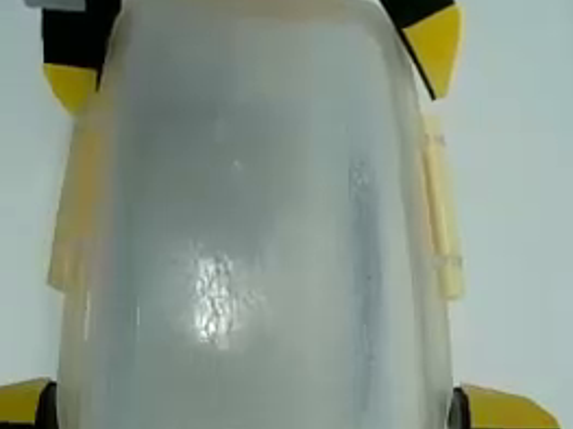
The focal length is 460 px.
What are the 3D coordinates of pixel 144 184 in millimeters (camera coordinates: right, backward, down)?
(-49, -155, -10)

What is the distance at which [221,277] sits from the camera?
151 millimetres

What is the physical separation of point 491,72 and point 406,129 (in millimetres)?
133

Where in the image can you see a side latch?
(439, 207)

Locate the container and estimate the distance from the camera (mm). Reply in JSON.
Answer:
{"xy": [255, 244], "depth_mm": 156}

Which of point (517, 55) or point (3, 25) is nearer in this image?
point (3, 25)

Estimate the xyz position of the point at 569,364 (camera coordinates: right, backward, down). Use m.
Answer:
(0.154, -0.206, 0.085)

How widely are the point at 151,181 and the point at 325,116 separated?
0.230 ft

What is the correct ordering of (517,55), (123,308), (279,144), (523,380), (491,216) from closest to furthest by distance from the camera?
(123,308) → (279,144) → (523,380) → (491,216) → (517,55)

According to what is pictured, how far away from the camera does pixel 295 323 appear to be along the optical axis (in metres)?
0.15

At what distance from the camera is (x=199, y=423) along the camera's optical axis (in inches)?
5.20

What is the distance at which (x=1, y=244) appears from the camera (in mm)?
180

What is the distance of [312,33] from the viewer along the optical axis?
180 mm

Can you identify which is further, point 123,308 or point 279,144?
point 279,144

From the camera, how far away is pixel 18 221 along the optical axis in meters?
0.18

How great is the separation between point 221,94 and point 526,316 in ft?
0.60

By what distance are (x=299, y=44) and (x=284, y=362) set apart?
0.402ft

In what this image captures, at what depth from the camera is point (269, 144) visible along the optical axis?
0.17 metres

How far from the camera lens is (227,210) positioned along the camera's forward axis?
0.16 m
